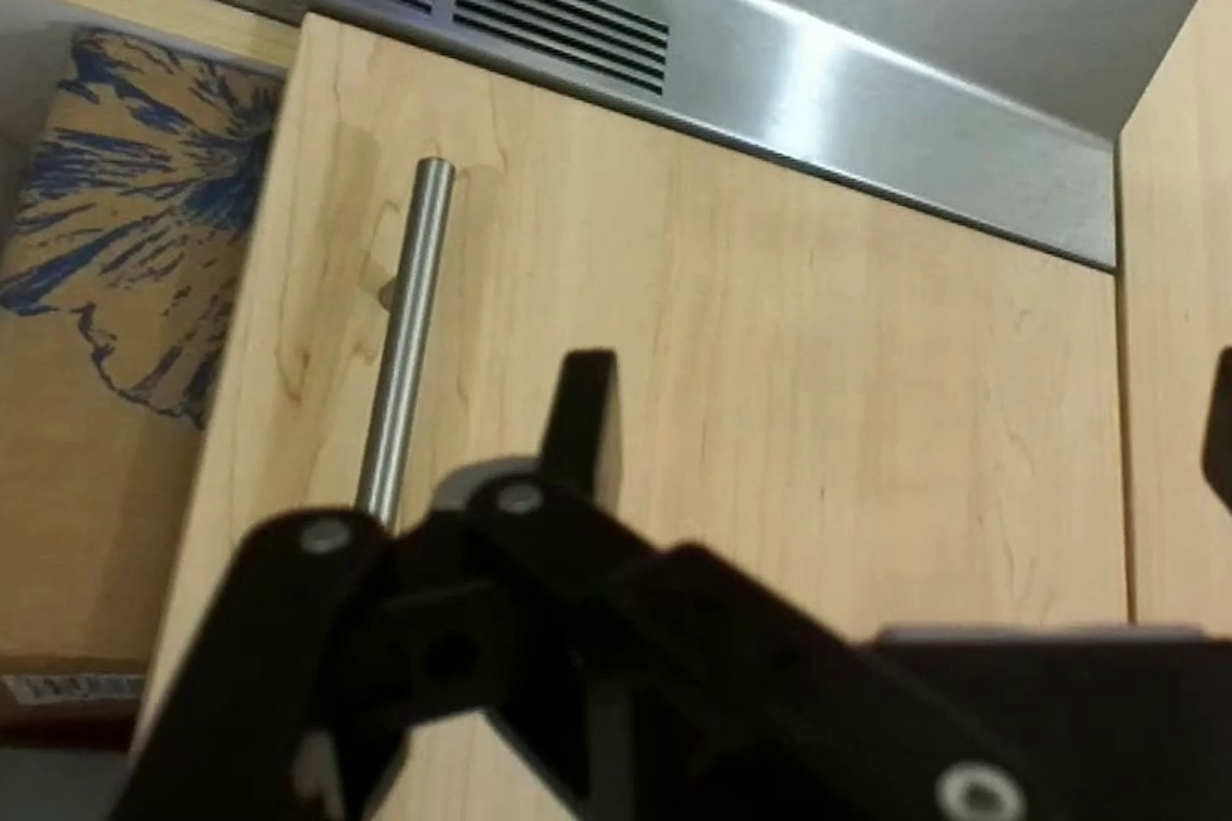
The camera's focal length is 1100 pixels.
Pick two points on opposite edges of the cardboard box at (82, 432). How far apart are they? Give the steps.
Physical size ~ 22.4 cm
Edges: (3, 728), (184, 55)
Size in pixels = sqrt((184 - 3)**2 + (728 - 55)**2) = 697 px
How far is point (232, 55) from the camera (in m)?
0.363
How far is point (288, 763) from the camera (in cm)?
8.0
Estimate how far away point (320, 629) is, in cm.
9.4
